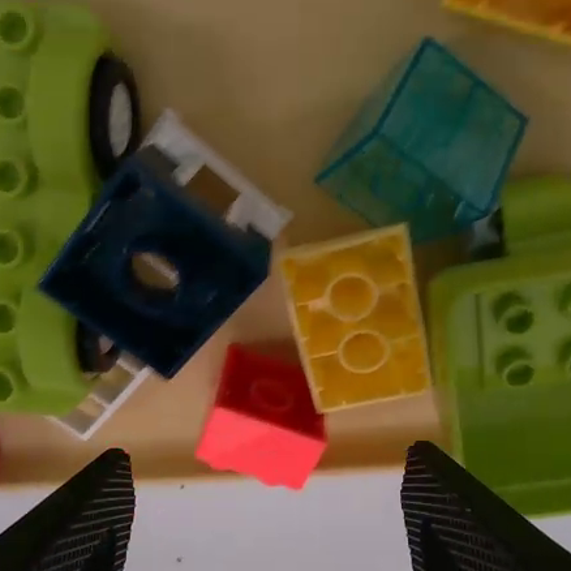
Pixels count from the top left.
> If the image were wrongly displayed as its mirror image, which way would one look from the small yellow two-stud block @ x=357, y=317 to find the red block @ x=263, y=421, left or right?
Right
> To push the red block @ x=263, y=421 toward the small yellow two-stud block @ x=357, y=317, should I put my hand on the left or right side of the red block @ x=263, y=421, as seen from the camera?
Left
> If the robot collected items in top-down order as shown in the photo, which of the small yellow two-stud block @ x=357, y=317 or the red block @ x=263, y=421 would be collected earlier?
The small yellow two-stud block
